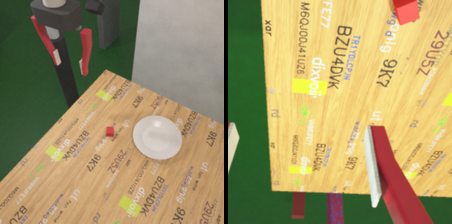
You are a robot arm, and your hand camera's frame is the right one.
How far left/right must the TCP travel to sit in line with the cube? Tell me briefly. My estimate is 110 mm to the right.
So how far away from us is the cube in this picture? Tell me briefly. The depth is 294 mm.
